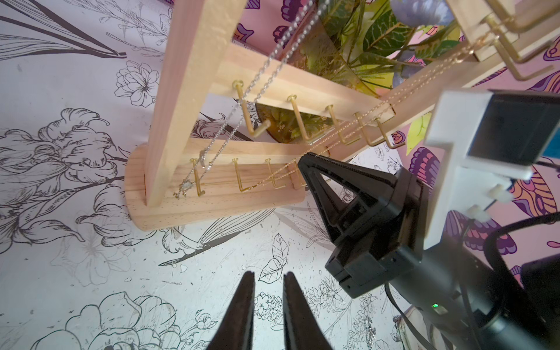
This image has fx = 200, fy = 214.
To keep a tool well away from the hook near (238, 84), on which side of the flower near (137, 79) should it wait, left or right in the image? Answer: left
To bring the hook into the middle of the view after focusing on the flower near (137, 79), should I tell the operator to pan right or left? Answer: right
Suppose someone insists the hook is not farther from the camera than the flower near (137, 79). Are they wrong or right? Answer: right
